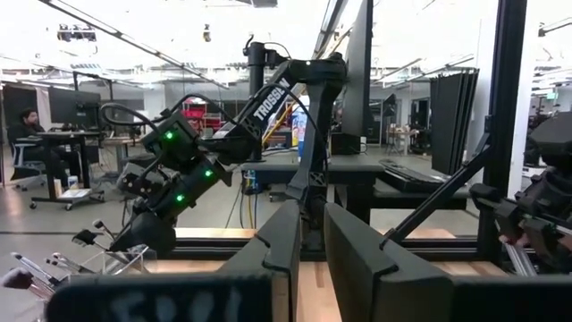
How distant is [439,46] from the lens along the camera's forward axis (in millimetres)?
4005

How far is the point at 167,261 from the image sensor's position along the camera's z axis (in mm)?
585

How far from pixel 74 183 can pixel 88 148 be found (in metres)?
0.486

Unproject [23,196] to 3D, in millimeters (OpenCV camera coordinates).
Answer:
(-3561, 438, 3846)

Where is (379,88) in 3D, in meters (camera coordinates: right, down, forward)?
(1.361, -1.134, 4.332)

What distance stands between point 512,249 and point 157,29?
5012mm

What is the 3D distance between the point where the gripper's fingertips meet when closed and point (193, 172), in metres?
0.385

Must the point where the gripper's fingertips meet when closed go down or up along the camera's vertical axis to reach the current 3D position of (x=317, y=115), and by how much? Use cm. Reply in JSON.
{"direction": "up", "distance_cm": 11.7}

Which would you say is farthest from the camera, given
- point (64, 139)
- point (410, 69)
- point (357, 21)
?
point (410, 69)

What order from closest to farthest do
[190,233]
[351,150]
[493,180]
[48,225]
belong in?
[493,180] → [190,233] → [351,150] → [48,225]

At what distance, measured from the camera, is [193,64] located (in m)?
4.518

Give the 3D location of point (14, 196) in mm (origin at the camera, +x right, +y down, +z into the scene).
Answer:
(-3687, 439, 3855)

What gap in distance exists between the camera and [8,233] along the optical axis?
8.925ft

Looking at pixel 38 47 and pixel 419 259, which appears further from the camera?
pixel 38 47

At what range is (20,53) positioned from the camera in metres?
4.189

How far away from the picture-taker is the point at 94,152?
12.632ft

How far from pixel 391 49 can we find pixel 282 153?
369.7 cm

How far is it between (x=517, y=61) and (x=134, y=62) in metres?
5.067

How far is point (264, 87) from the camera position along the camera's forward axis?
54.3 cm

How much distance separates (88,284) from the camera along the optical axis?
35mm

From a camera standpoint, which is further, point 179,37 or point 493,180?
point 179,37

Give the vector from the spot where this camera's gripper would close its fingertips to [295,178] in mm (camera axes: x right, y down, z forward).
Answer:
(4, 13, 520)

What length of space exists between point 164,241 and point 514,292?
46.3cm

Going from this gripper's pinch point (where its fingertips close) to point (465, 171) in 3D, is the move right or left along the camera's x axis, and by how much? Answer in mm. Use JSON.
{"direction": "right", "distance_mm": 331}

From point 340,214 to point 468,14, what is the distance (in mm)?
4650

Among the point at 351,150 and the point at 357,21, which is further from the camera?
the point at 351,150

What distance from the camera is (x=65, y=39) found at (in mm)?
4295
